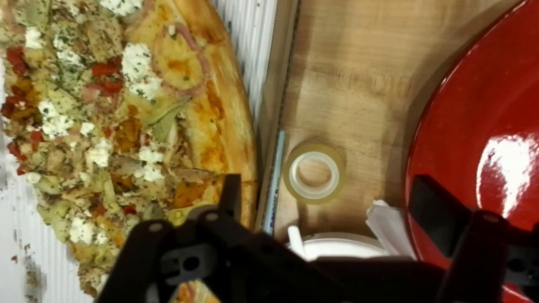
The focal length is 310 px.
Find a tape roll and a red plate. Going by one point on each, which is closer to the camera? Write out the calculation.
Tape roll: pixel (313, 195), depth ~ 23.3 cm
Red plate: pixel (474, 148), depth ~ 20.6 cm
Compare the depths: 20.6 < 23.3
Answer: red plate
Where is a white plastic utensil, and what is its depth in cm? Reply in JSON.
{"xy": [294, 236], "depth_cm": 23.3}
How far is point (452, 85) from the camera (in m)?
0.19
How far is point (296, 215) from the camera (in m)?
0.25
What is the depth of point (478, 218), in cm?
11.4
